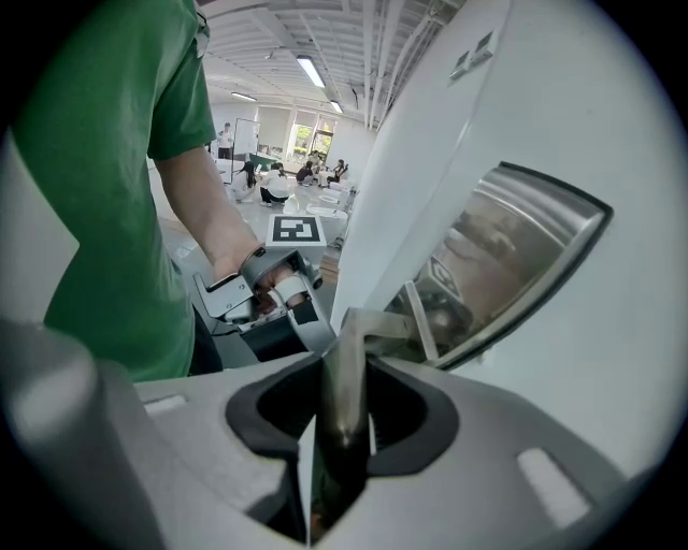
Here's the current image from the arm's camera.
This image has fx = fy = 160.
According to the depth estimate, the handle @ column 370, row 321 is 10.8 centimeters from the camera.
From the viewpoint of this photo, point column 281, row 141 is 362.5 centimeters away.
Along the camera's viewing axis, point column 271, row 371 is 7.3 centimeters out.
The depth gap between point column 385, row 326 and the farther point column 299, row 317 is 3.2 centimeters.
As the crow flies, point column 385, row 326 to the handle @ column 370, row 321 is 1.3 centimeters.
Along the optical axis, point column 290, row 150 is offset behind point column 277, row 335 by 372.7 centimeters.
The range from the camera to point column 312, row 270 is 20.0 centimeters.
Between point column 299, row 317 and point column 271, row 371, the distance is 7.2 centimeters.
